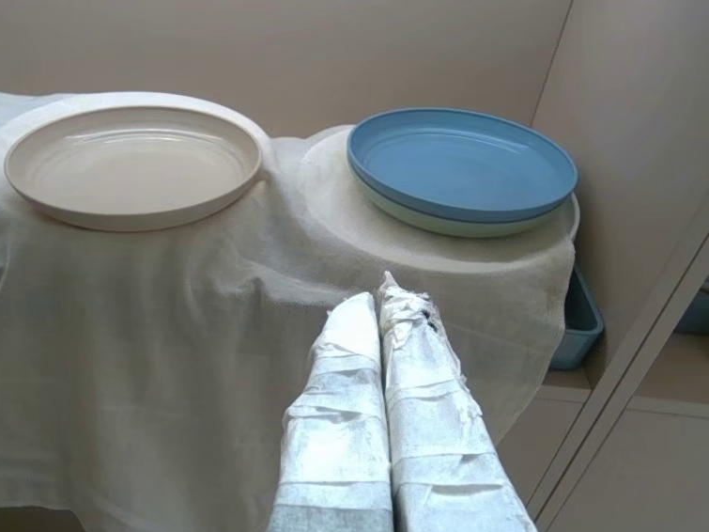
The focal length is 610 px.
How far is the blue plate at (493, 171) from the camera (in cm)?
50.7
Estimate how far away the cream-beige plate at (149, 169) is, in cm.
47.0
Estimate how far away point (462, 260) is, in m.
0.452
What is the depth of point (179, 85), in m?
0.664
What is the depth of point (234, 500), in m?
0.530
